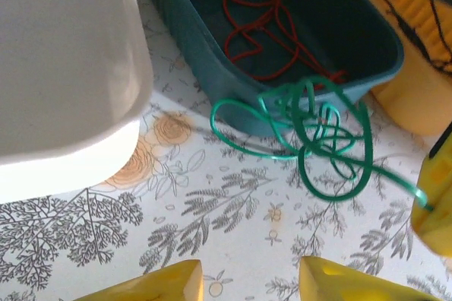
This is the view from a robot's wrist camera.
Input: If the camera swivels sideways, in which direction, right or left, is the dark blue-green plastic tub at pixel <346, 34> lost before it is ever centred?
Options: left | right
Output: left
Input: Is the horizontal gap from the white tray at pixel <77, 68> to the right edge bigger than half the image width?
Options: no | yes
Output: yes
